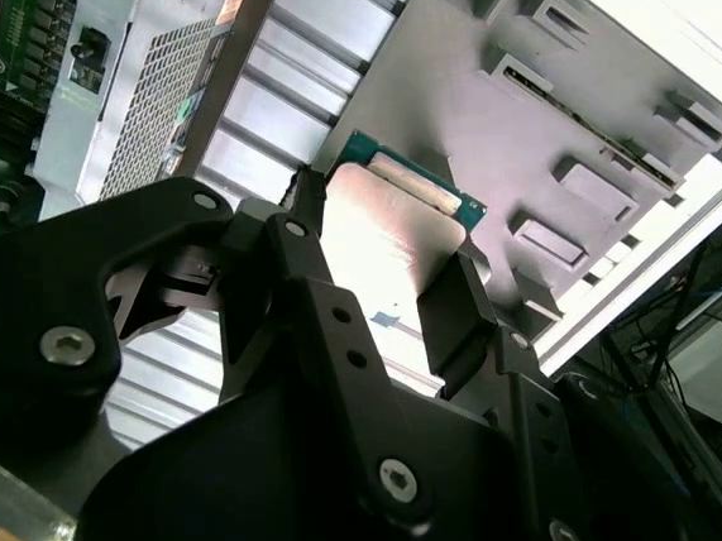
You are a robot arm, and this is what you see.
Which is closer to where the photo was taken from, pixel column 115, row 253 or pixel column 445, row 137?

Pixel column 115, row 253.

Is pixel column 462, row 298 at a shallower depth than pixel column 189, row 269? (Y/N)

N.

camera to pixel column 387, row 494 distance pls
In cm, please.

6 cm.

